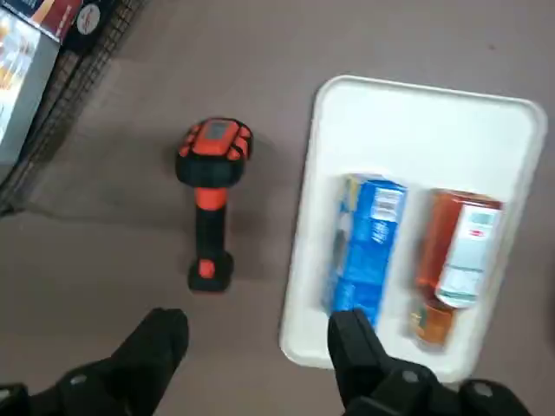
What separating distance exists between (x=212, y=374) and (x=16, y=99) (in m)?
0.421

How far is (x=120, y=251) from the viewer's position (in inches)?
17.24

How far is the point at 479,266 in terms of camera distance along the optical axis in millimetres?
369

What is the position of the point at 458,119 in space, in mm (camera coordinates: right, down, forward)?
(208, -108, 388)

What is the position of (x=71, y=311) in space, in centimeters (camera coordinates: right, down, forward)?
(-28.9, 13.9, 46.0)

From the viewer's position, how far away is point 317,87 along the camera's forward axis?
0.385m

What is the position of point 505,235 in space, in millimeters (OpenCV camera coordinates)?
(283, 30, 419)

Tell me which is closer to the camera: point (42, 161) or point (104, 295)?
point (42, 161)

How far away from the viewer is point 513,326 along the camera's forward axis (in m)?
0.449

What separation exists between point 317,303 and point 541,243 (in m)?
0.294

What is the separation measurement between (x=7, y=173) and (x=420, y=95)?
0.511 metres

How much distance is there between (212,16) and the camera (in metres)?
0.370

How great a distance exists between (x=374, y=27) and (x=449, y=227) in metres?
0.238

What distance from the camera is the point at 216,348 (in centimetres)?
46.8

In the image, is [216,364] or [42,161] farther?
[216,364]

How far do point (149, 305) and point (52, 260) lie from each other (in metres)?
0.141

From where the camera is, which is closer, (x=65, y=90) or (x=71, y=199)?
(x=65, y=90)

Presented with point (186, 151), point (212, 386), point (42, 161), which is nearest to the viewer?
point (186, 151)

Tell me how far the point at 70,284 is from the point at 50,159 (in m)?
0.169

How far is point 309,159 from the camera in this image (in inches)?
15.83

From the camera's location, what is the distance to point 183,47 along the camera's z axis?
1.241 ft

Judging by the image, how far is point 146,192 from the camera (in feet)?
1.374

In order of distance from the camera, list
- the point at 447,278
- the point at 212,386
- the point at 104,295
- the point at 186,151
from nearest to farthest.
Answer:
the point at 186,151 → the point at 447,278 → the point at 104,295 → the point at 212,386
